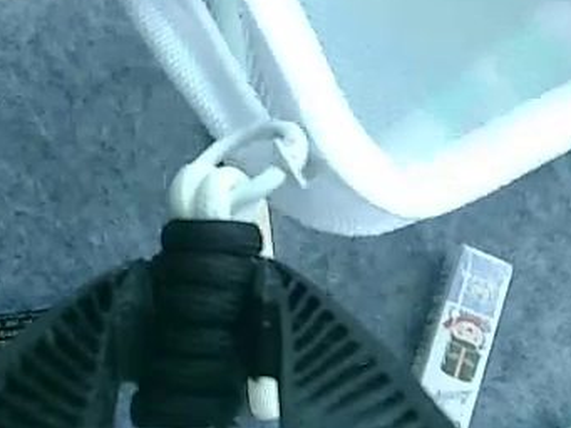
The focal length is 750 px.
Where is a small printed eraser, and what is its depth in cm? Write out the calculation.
Pixel: (459, 340)
Opposite edges: (428, 328), (491, 347)
Size in pixels = √((491 − 428)² + (347 − 328)²) = 66 px
Physical size ≈ 1.8 cm
Depth = focal length × physical size ÷ size in pixels = 750 × 1.8 ÷ 66 = 20.5 cm
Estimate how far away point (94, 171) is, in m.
0.234
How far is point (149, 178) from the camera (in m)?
0.234
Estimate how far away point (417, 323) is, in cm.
22.6
